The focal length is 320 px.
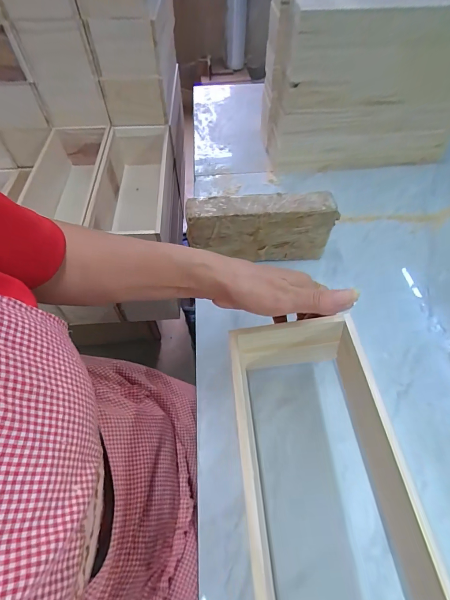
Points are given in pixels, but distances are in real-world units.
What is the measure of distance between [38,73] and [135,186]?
0.860 ft

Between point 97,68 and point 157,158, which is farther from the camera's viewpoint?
point 157,158

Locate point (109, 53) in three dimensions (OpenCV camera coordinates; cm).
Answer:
(-23.0, -48.9, 63.4)

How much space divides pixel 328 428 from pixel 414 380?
0.132 meters

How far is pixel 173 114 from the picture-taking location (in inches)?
39.39

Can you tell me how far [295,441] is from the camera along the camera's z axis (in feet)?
1.199

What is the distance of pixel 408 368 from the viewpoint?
1.354 ft

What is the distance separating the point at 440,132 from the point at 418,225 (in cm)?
19.1

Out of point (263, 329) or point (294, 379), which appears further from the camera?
point (294, 379)

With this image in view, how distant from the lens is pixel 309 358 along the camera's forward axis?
1.235 ft

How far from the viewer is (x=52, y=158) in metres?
0.746

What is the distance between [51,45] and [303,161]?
1.666 ft

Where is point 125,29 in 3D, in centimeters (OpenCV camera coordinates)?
(-17.8, -48.4, 57.2)

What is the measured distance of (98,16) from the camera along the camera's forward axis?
555 millimetres

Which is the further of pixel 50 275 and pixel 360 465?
pixel 360 465

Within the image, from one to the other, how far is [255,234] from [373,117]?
0.325 metres

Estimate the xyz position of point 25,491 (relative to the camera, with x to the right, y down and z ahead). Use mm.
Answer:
(-104, 100, 166)

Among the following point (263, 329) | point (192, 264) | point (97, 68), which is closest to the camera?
point (192, 264)

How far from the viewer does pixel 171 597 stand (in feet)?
1.117

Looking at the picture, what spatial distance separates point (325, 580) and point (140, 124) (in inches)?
32.07

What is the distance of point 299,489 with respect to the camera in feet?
1.118

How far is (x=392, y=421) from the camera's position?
14.16 inches

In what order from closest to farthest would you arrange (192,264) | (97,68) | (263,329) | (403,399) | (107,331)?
1. (192,264)
2. (263,329)
3. (403,399)
4. (97,68)
5. (107,331)
